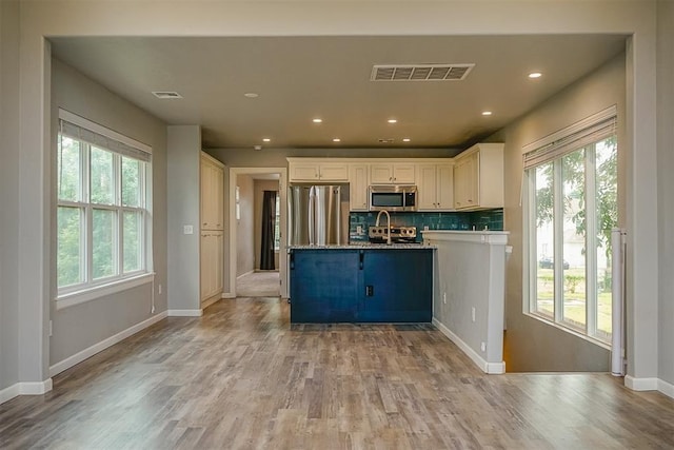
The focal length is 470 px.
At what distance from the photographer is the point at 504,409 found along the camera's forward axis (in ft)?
9.38

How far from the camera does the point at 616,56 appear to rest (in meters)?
3.64

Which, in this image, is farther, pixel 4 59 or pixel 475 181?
pixel 475 181

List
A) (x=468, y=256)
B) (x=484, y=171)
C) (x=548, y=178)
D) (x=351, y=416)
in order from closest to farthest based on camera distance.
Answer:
(x=351, y=416) < (x=468, y=256) < (x=548, y=178) < (x=484, y=171)

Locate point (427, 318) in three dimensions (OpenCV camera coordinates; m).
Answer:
(1.06, 1.10, 5.50)

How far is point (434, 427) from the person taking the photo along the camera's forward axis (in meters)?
2.60

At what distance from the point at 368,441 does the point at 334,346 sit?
2034 mm

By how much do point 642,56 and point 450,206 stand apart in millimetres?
4272

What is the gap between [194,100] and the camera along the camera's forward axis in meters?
4.86

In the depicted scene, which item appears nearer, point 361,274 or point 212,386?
point 212,386

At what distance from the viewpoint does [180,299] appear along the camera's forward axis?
610 cm

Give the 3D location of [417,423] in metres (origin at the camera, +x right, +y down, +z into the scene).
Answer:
(0.46, 1.13, 2.66)

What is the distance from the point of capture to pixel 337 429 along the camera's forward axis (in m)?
2.58

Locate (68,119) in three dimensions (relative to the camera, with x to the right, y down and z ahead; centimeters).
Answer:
(-221, -87, 385)

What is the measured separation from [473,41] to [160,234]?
4.31 metres

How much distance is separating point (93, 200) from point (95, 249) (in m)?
0.45

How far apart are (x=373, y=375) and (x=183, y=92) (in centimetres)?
317

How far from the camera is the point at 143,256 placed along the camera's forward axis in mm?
5473

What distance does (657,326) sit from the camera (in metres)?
3.23

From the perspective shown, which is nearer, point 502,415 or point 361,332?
point 502,415

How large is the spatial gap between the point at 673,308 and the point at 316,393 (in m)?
2.46

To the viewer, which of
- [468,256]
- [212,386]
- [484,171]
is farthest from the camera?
[484,171]

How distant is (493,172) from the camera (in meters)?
6.14
